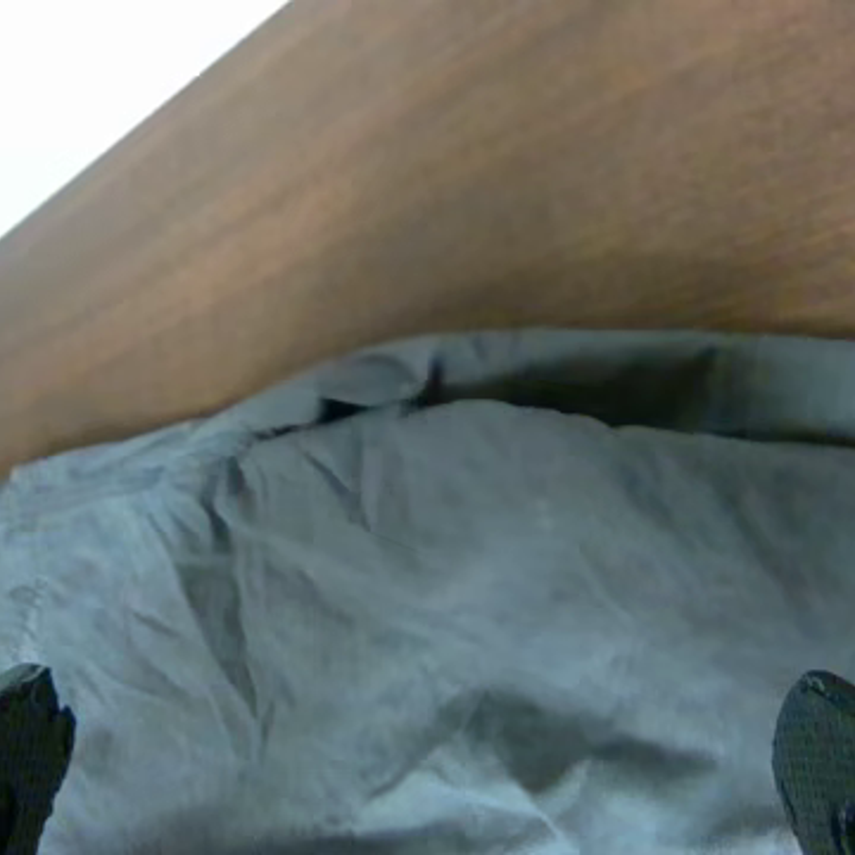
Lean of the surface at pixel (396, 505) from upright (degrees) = 87
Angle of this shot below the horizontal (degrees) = 50
